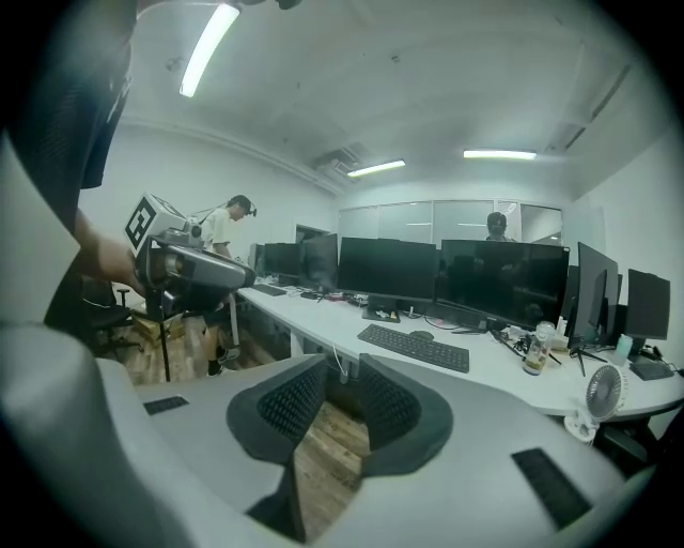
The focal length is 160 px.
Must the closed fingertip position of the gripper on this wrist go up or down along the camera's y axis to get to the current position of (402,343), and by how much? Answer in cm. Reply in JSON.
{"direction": "down", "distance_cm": 20.8}

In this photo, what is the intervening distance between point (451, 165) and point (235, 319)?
15.001 ft

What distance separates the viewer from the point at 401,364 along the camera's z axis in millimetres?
88

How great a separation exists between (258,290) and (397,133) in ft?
11.67

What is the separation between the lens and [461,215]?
104.06 inches

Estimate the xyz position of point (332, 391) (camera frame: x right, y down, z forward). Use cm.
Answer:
(-8.5, 95.6, 116.0)

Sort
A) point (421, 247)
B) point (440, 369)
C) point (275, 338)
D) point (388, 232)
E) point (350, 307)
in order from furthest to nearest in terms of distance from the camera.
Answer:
point (388, 232), point (275, 338), point (350, 307), point (421, 247), point (440, 369)

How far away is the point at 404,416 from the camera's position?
6.0cm

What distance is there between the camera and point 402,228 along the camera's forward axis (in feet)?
10.86

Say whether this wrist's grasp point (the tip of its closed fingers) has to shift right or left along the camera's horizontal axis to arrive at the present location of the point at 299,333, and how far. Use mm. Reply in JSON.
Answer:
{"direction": "left", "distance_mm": 203}

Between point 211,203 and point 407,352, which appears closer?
point 407,352

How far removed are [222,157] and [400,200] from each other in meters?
3.63

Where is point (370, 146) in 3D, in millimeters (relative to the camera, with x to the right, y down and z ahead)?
(583, -2779, 2922)

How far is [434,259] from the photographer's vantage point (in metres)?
0.83

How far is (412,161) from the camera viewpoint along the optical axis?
10.171 feet

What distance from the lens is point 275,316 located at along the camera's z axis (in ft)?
2.84

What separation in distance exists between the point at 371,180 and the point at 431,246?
369.7 cm

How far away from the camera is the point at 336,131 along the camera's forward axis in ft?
8.26

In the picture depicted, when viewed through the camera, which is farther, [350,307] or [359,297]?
[359,297]

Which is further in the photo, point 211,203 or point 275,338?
point 211,203

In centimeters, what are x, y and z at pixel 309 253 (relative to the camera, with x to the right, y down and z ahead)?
(-30.0, -19.3, 140.5)

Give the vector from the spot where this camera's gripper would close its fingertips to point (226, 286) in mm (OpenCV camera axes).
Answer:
(-121, -41, 47)

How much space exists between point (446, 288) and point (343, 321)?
576mm

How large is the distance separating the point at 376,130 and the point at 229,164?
277.3 centimetres

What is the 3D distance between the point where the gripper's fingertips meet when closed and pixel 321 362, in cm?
1.2

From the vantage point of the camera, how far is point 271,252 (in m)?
1.66

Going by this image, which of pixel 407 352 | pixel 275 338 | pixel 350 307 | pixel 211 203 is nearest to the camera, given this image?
pixel 407 352
